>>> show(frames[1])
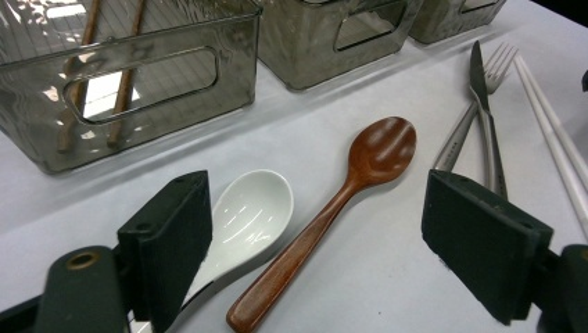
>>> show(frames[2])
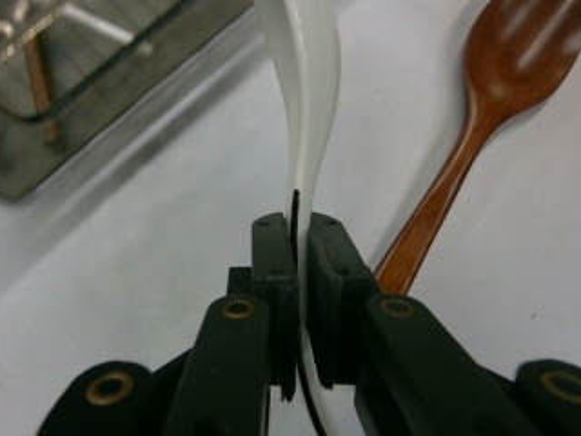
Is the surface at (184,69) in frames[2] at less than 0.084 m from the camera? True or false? False
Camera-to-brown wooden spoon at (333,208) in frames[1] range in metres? 0.185 m
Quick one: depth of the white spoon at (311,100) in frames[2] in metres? 0.076 m
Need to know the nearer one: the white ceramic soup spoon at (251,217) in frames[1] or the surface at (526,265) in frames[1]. The surface at (526,265) in frames[1]
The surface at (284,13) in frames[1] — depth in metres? 0.217 m
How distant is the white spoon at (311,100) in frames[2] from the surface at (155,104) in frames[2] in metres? 0.106 m
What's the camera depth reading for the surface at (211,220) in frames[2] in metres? 0.153 m
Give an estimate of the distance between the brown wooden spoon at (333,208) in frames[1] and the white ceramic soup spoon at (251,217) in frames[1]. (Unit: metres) 0.050 m
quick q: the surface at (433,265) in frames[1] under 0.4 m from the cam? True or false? True
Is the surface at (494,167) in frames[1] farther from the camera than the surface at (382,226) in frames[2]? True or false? True
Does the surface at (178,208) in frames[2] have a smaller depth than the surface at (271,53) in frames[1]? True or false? True
